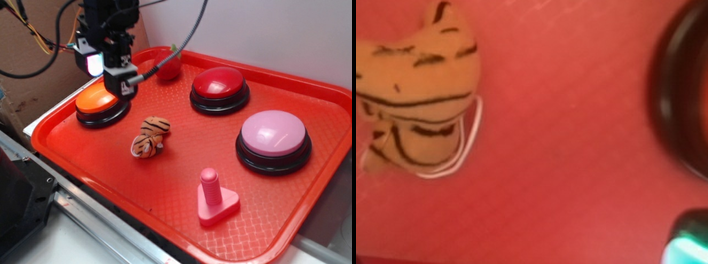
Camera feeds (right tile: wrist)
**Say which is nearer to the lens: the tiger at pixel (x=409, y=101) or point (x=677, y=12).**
tiger at pixel (x=409, y=101)

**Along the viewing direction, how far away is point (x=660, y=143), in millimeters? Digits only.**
159

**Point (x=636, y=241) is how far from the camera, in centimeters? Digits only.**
16.9

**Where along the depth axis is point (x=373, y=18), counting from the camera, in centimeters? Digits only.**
13.7

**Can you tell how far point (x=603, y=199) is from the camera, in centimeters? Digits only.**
16.3

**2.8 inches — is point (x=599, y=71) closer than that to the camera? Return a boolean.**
False

